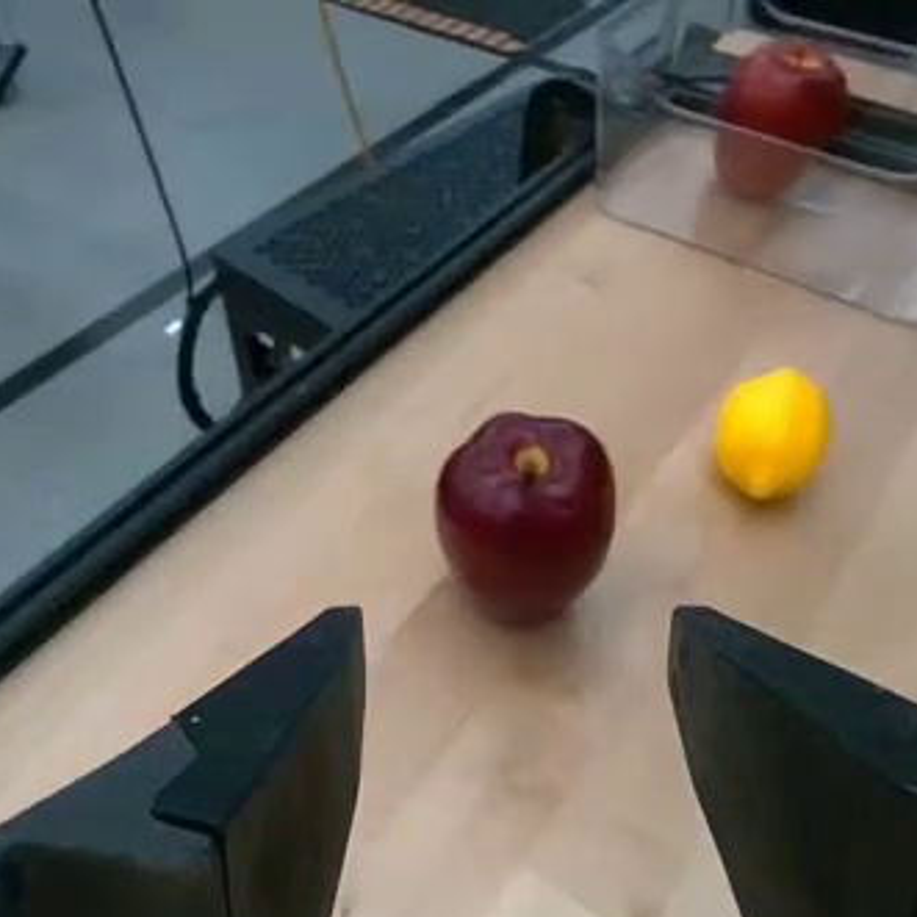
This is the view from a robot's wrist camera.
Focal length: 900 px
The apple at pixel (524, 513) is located 214 millimeters from the end effector's fingertips.
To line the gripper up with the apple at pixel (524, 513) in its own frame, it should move 21 millimeters to the right and 56 millimeters down.
